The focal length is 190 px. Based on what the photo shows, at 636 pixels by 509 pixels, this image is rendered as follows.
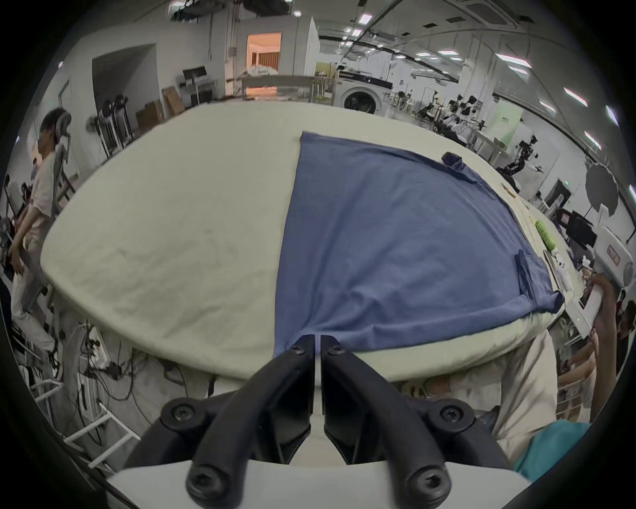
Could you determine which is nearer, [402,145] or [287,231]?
[287,231]

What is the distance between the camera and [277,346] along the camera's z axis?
152 mm

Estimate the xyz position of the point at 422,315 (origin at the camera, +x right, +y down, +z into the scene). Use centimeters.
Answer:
(11.6, 6.8, 18.2)

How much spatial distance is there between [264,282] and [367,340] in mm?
116

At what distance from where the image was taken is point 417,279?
208 mm

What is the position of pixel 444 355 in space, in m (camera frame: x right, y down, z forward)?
(0.139, 0.111, 0.158)

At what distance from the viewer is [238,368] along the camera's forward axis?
133 mm

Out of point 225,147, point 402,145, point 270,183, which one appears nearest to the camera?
point 270,183

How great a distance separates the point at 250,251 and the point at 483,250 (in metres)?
0.394

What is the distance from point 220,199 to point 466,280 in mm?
380

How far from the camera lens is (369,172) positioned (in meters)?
0.337

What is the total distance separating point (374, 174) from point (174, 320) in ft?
1.269

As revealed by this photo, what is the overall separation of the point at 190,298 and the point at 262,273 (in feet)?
0.264

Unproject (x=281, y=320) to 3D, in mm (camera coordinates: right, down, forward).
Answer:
(-34, 61, 165)

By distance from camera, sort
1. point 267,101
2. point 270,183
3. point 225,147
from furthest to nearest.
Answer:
point 267,101, point 225,147, point 270,183

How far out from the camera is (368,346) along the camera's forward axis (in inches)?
6.27

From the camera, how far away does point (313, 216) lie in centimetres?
24.4

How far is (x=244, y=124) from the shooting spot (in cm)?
47.5

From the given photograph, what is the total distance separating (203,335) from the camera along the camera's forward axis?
0.463ft

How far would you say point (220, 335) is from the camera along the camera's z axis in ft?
0.478

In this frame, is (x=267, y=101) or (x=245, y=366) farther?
(x=267, y=101)

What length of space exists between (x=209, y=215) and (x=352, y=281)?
20.0cm

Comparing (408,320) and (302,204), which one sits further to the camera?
(302,204)
